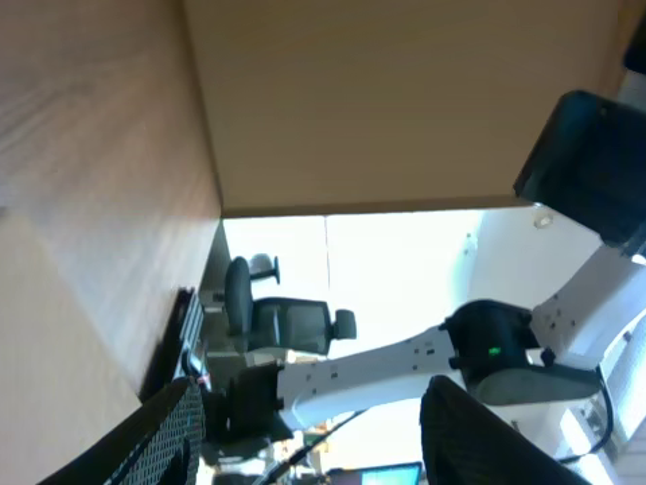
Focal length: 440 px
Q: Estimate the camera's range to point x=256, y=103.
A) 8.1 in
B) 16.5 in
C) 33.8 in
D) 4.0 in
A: C) 33.8 in
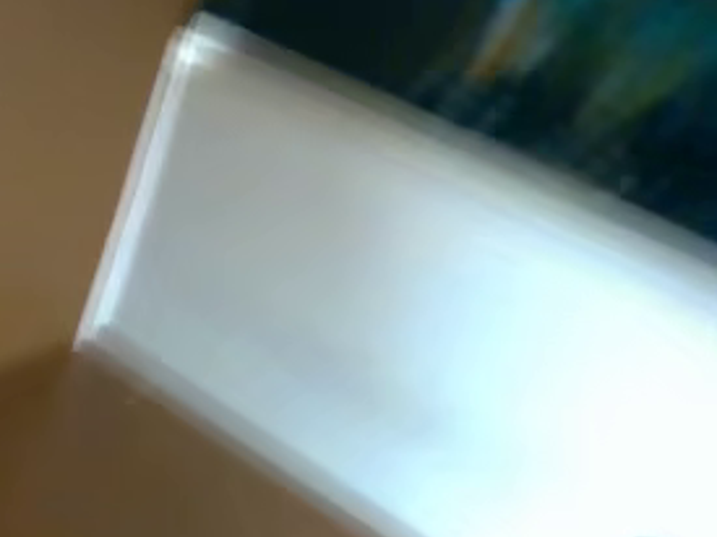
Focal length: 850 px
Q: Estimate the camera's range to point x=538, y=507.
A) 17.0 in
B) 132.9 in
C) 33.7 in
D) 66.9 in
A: C) 33.7 in
